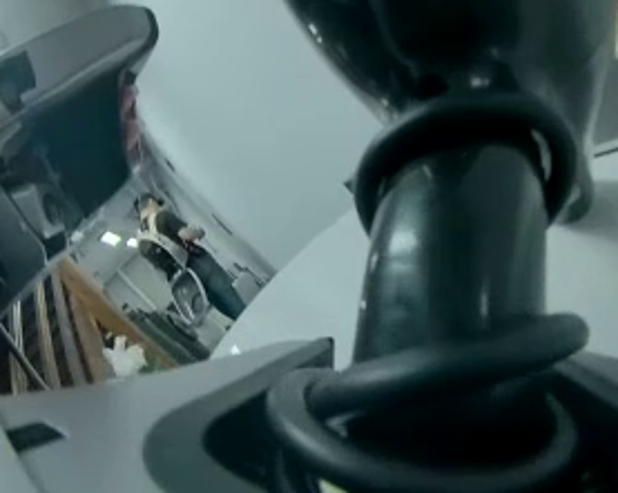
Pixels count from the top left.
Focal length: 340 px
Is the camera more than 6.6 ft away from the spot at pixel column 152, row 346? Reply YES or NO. YES.
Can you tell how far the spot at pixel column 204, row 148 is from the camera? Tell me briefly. 6.0 ft or so.
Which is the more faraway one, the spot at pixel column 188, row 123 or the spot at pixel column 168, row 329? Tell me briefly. Looks like the spot at pixel column 168, row 329.
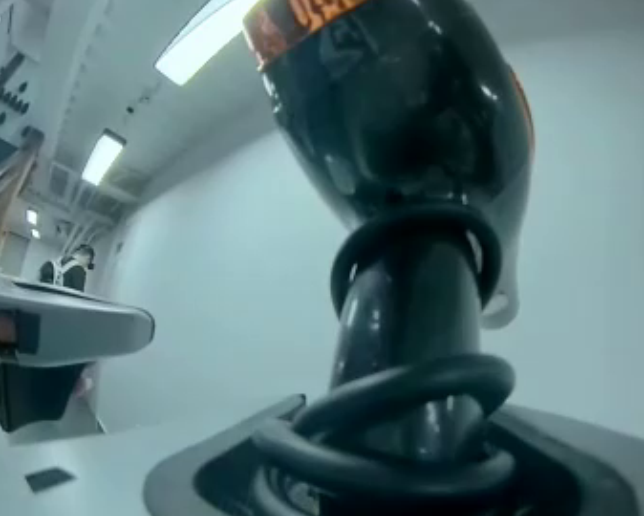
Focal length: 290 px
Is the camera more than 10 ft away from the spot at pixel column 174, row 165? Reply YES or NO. NO.
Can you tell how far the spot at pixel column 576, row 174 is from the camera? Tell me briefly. 1.6 ft or so.
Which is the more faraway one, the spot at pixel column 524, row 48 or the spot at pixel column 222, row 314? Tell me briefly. Looks like the spot at pixel column 222, row 314.
